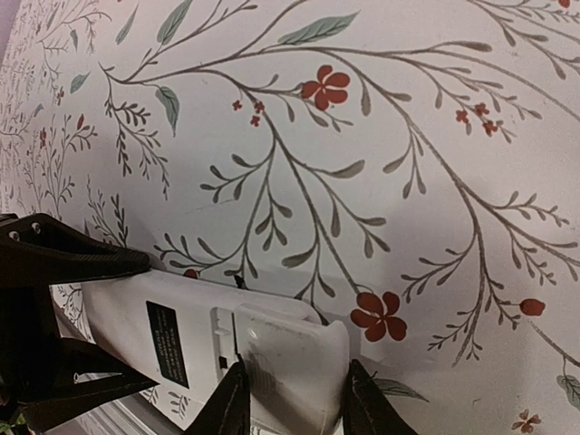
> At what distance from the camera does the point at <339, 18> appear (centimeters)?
8.7
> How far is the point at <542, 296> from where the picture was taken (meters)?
0.067
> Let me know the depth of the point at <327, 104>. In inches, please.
3.6
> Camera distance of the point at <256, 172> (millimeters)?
105
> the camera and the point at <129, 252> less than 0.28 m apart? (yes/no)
yes
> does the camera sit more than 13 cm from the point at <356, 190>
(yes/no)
no
